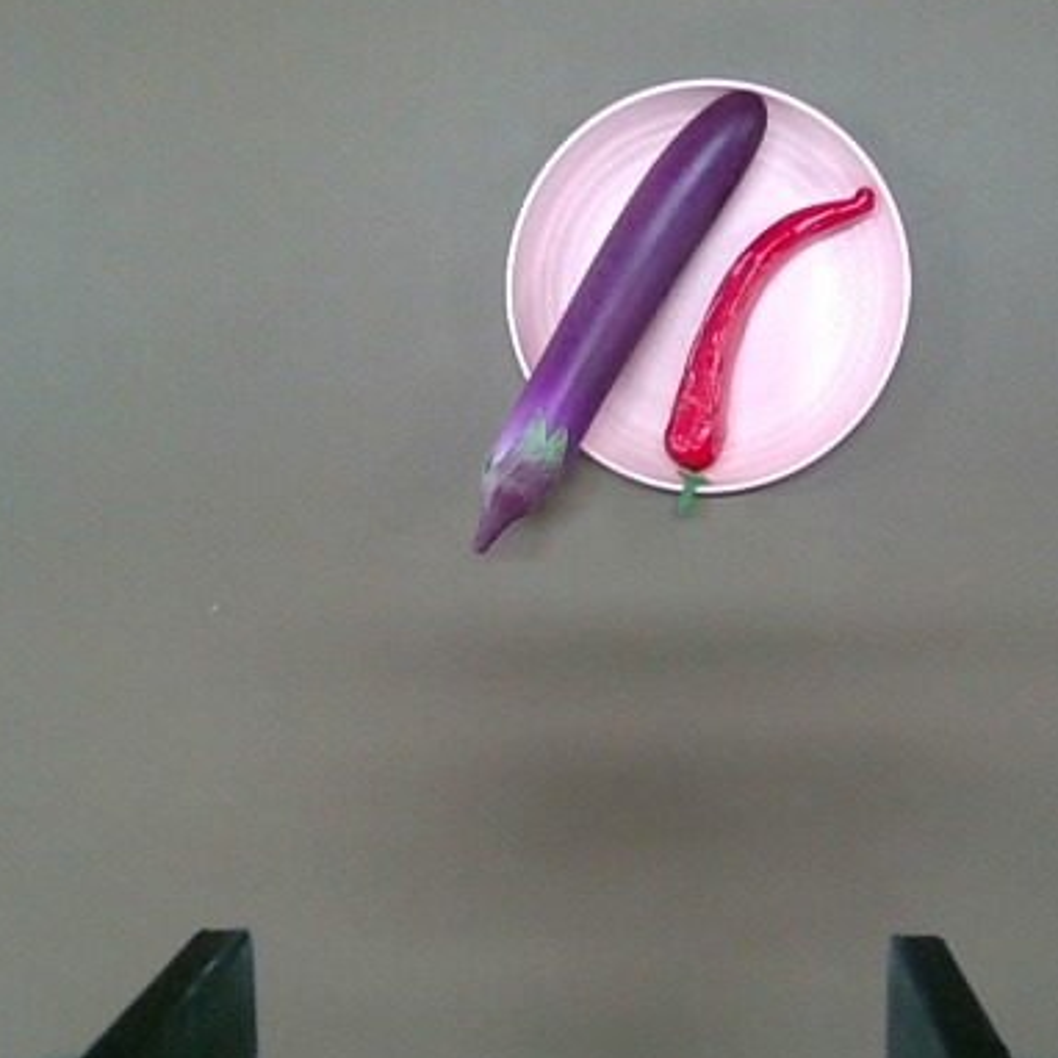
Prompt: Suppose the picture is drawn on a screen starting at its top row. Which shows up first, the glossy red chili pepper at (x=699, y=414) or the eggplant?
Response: The eggplant

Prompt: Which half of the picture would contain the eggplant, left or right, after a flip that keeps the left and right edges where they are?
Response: Right

